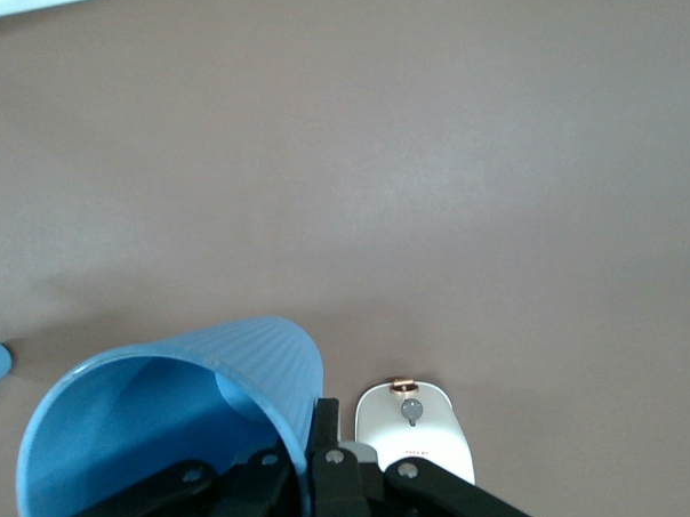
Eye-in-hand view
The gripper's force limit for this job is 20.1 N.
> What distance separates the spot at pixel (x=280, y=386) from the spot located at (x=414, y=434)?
about 15.5 in
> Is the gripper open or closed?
The gripper is partly closed, with its jaws on either side of a cup's wall.
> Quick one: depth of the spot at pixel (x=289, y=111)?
about 24.3 in
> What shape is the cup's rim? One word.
Round
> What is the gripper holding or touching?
It is gripping the wall of a ridged blue cup.
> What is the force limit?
20.1 N
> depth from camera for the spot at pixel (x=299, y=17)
about 23.9 in
